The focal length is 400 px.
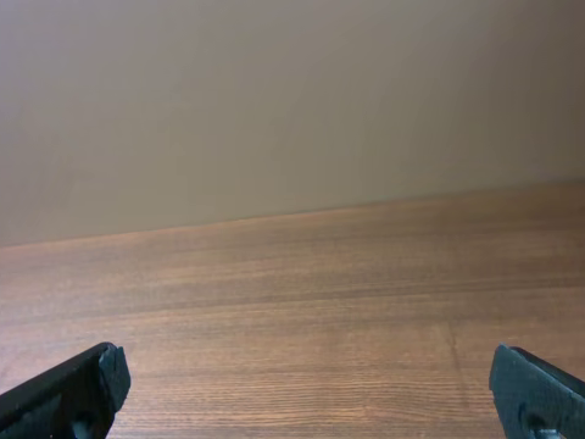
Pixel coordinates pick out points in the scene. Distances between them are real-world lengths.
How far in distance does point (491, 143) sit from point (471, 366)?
1.197ft

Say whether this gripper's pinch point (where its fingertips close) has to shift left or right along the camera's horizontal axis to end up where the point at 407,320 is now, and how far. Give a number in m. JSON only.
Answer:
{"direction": "right", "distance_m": 0.106}

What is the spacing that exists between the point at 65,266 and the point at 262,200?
0.32 m

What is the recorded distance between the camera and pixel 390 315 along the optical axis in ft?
1.25

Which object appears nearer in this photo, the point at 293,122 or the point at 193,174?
the point at 293,122

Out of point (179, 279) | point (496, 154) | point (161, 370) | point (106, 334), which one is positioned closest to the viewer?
point (161, 370)

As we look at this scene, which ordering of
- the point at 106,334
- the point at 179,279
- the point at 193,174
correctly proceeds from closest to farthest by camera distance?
1. the point at 106,334
2. the point at 179,279
3. the point at 193,174

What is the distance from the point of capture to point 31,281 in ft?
1.94

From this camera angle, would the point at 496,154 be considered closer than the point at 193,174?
Yes

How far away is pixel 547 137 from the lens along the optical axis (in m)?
0.54

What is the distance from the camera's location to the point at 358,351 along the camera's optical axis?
1.141 ft

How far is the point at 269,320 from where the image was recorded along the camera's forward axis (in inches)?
16.18

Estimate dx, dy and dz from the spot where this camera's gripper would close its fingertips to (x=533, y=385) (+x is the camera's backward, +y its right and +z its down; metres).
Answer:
(0.018, 0.045, -0.001)

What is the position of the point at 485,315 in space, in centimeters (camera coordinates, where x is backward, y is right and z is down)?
(-35.9, 18.0, 8.9)

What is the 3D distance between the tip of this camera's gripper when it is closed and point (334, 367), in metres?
0.26

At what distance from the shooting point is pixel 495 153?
0.56 m

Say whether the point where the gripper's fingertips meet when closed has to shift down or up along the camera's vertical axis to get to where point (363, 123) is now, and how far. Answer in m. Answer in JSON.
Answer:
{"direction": "up", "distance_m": 0.172}

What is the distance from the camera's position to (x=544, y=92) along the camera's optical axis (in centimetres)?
51.7

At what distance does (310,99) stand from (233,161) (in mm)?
151

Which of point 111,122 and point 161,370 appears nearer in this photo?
point 161,370

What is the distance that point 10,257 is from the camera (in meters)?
0.68

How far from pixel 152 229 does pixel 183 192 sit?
0.306 feet

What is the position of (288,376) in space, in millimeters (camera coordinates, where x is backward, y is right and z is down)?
(-339, -3, 134)

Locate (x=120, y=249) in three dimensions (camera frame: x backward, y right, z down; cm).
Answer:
(-63.2, -27.0, 4.7)

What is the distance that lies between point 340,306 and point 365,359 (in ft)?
0.25

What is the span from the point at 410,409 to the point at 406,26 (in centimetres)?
44.7

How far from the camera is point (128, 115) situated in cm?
59.5
